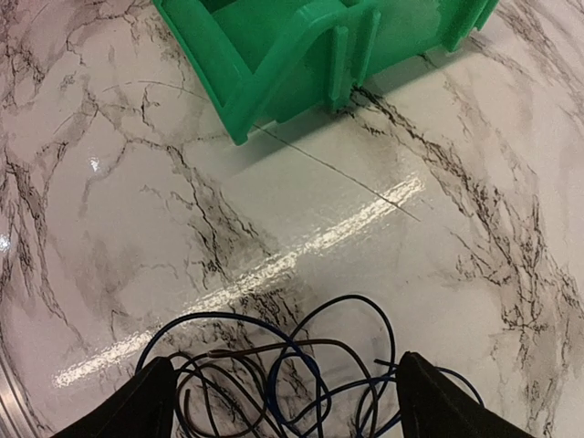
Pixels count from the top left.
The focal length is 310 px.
Between pixel (252, 135) and pixel (314, 363), the one that comes first in depth is pixel (314, 363).
A string stretched from pixel (314, 363) to pixel (527, 170) would measure 16.3 cm.
The distance from the camera to pixel (88, 28) is 19.5 cm.
Comparing how far pixel (379, 401) and pixel (518, 21) are from the camera, the nearer is pixel (379, 401).
In this image, the depth of pixel (527, 170) is roughly 14.6 cm.
